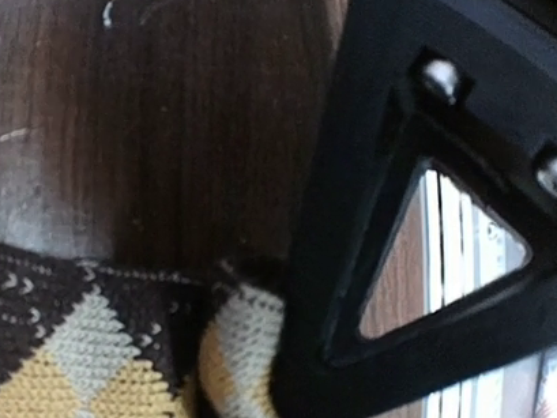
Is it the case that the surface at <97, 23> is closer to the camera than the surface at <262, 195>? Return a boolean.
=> true
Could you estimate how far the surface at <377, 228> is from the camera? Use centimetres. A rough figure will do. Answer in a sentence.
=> The range from the camera to the surface at <377, 228> is 7 centimeters.
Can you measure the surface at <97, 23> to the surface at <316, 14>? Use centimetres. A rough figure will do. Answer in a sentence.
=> The real-world distance between the surface at <97, 23> and the surface at <316, 14> is approximately 7 centimeters.
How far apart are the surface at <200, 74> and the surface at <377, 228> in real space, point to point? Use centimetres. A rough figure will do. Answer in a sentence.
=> In the real scene, the surface at <200, 74> and the surface at <377, 228> are separated by 5 centimeters, point to point.
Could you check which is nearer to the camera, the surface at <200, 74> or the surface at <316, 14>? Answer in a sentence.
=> From the camera's viewpoint, the closer of the surface at <200, 74> and the surface at <316, 14> is the surface at <200, 74>.
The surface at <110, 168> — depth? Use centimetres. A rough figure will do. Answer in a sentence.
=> The image puts the surface at <110, 168> at a depth of 8 centimeters.
